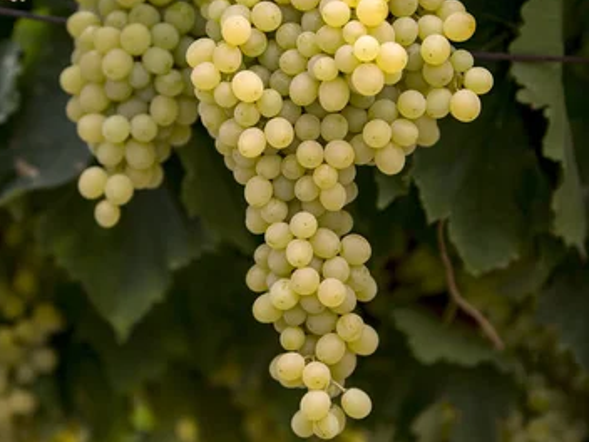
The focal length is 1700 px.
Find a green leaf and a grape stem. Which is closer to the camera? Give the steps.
Green leaf: pixel (553, 102), depth ≈ 88.9 cm
Grape stem: pixel (462, 298), depth ≈ 100.7 cm
Depths: 88.9 < 100.7
Answer: green leaf
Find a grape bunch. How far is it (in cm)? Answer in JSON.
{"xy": [328, 111], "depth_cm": 75.8}
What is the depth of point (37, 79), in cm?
101.8
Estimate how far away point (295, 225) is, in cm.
75.0
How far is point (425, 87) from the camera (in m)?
0.77
